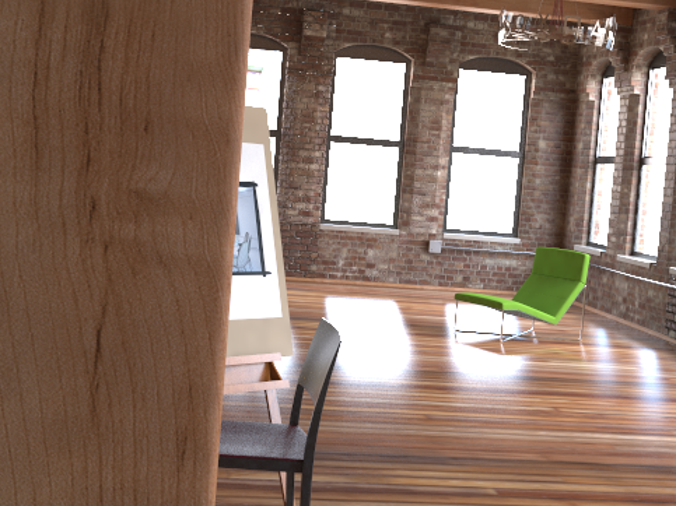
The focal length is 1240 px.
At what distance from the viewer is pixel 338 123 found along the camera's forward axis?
1475cm

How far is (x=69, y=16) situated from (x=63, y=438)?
0.30 meters

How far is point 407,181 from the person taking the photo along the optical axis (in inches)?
581

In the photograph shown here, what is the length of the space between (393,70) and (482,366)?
6.53 metres

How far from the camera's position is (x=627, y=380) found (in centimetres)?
884

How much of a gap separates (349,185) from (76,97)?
13.9m

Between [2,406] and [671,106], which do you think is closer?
[2,406]

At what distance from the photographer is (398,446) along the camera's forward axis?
20.3 ft

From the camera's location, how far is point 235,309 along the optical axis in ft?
14.7

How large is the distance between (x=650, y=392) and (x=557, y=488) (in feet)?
10.2

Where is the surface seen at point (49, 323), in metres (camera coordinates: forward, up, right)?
(0.88, -0.05, -0.20)

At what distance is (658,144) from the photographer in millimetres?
12567

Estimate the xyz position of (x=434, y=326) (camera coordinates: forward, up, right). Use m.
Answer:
(11.21, -0.67, 0.88)

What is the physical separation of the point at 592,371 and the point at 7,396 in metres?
8.62

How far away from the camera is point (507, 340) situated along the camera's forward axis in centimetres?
1058

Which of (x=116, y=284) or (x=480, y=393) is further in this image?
(x=480, y=393)

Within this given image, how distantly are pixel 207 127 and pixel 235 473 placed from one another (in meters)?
4.68

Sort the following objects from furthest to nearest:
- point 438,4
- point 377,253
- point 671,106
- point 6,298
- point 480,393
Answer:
point 377,253 > point 438,4 > point 671,106 > point 480,393 > point 6,298

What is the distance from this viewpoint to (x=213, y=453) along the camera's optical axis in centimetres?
91

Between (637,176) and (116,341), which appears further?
(637,176)

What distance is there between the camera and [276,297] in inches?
183

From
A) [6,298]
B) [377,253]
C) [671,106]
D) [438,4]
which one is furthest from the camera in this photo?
[377,253]

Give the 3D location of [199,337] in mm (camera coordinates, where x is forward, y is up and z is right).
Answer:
(897, -61, -99)
